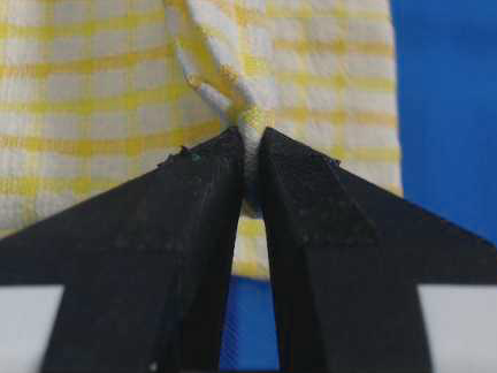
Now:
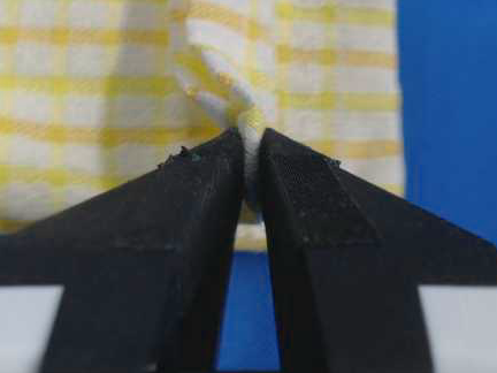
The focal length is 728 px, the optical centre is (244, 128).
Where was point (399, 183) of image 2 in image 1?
hidden
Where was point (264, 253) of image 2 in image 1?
hidden
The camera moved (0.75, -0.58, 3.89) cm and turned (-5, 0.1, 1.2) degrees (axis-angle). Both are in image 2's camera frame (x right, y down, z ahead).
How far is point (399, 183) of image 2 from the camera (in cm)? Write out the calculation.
Match in image 1: hidden, so can't triangulate
Depth by eye ≈ 19.6 cm
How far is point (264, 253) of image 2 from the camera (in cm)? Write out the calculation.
Match in image 1: hidden, so can't triangulate
Depth by eye ≈ 19.5 cm
